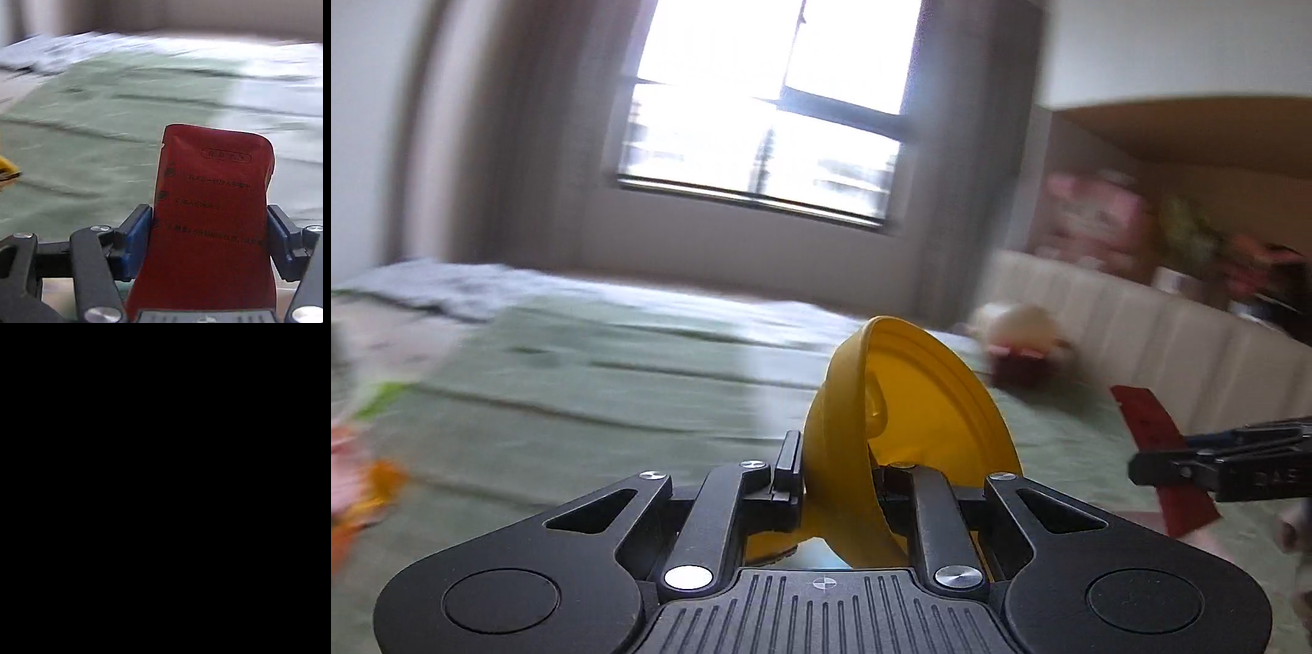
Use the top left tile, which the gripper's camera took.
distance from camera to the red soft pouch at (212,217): 124 millimeters.
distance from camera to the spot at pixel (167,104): 803 millimeters.
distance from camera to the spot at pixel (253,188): 125 millimeters.
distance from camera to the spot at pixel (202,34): 1974 millimeters.
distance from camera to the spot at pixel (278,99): 791 millimeters.
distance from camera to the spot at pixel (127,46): 1253 millimeters.
